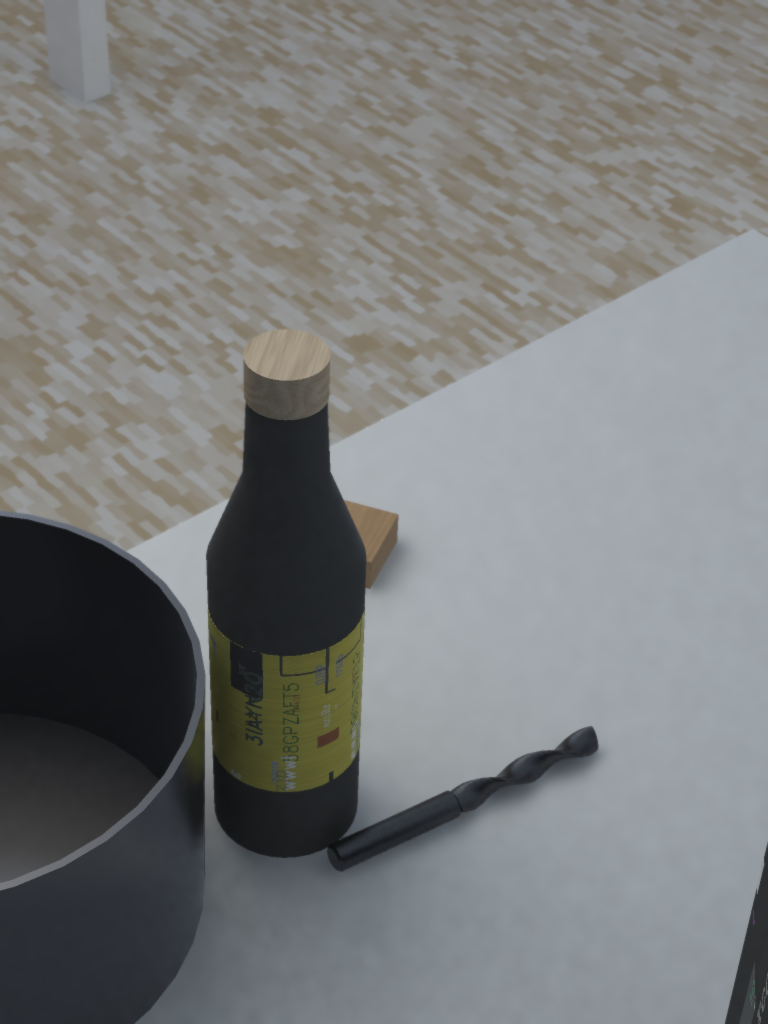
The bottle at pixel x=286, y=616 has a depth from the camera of 74.1 cm.
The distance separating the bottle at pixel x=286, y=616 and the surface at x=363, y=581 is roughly 3.6 cm.
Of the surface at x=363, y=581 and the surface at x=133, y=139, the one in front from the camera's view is the surface at x=363, y=581.
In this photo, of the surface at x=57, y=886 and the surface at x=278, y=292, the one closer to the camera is the surface at x=57, y=886.
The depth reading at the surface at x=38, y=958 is 70.0 cm.
